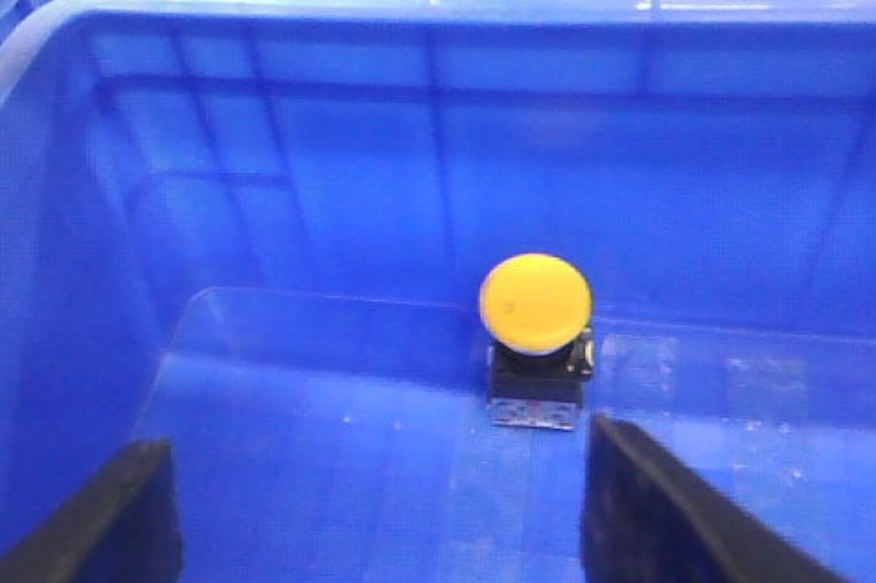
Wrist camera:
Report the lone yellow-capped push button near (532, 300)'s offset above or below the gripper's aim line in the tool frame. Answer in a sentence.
The up/down offset of the lone yellow-capped push button near (532, 300) from the tool axis, in the end effector's frame, is 51 mm down.
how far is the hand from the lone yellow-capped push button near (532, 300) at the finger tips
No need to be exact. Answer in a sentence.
The Euclidean distance from the gripper fingertips to the lone yellow-capped push button near (532, 300) is 194 mm.
